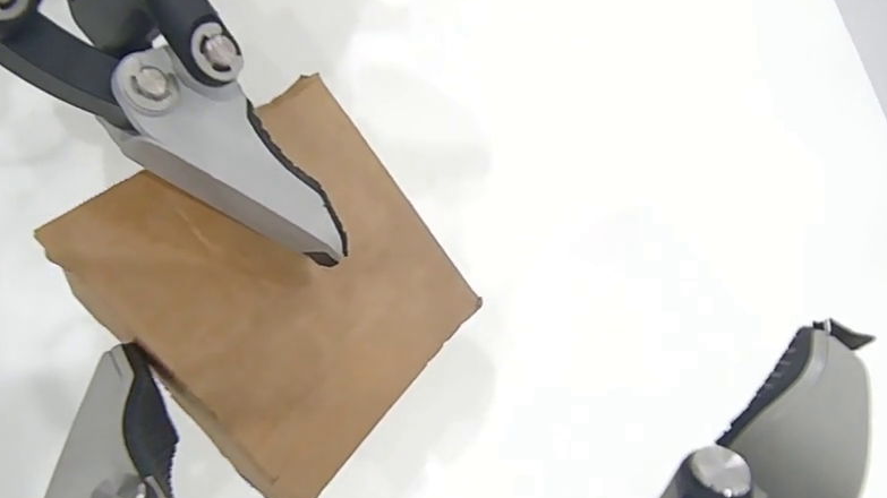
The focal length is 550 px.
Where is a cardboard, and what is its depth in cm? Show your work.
Location: (288, 355)
Edges: (162, 375), (406, 200)
Size in pixels = √((406 - 162)² + (375 - 200)²) = 300 px
True size ≈ 7.6 cm
Distance from the camera = focal length × true size / size in pixels = 550 × 7.6 / 300 = 13.9 cm
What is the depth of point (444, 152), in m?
0.245
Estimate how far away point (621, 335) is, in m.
0.280
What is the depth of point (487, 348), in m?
0.259
